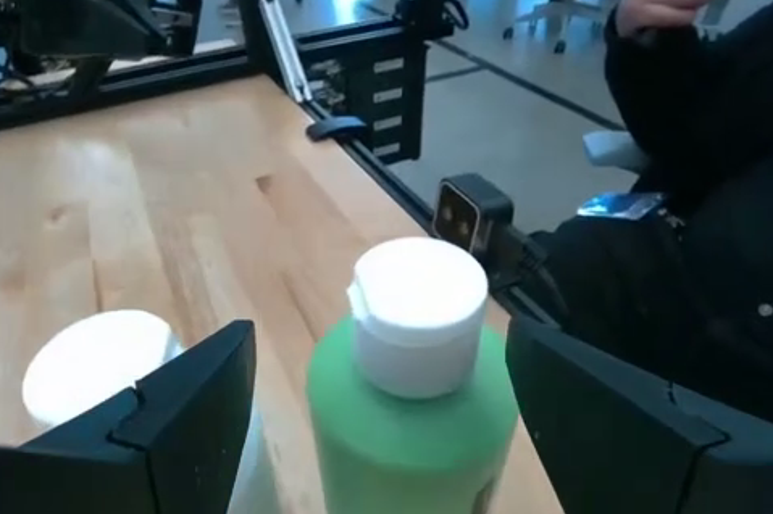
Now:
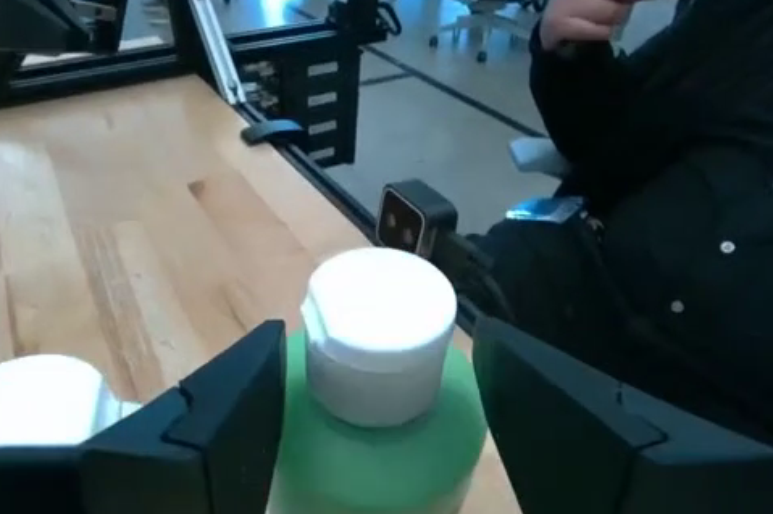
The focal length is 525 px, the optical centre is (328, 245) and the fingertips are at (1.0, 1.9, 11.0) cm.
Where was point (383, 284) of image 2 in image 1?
[420, 269]
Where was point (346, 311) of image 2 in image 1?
[386, 292]
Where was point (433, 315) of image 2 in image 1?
[462, 297]
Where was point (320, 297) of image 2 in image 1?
[363, 280]
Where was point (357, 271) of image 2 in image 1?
[399, 258]
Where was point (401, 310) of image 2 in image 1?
[434, 292]
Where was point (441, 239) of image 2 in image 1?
[497, 232]
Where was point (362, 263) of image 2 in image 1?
[403, 251]
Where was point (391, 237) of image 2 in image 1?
[447, 230]
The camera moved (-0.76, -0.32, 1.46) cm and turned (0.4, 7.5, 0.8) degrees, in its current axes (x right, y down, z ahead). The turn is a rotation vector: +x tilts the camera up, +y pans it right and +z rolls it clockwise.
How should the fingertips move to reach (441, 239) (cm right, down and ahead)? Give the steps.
Same point in image 1: (497, 232)
Lens distortion: small
Corrected for the turn = (497, 232) rotated by (-0.4, -7.5, -0.8) degrees = (424, 234)
Disparity in x = 424 - 441 = -17 px
Pixels from centre = 424 - 328 = 96 px
Depth = (focal length * move right - pixels from centre * move ahead) / disparity = (525 * (-0.76) - 96 * 1.46) / (-17) = (-399 - 140.16) / (-17) = -539.16 / (-17) = 31.7 cm
Right of the camera = (x - centre x) * depth / focal length = (441 - 328) * 31.7 / 525 = 6.8 cm
Down from the camera = (y - centre y) * depth / focal length = (239 - 245) * 31.7 / 525 = -0.4 cm
From the fingertips = (right, down, depth) - fingertips = (6.8, -0.4, 31.7) - (1.0, 1.9, 11.0) = (5.8, -2.3, 20.7) cm
Between the fingers? no
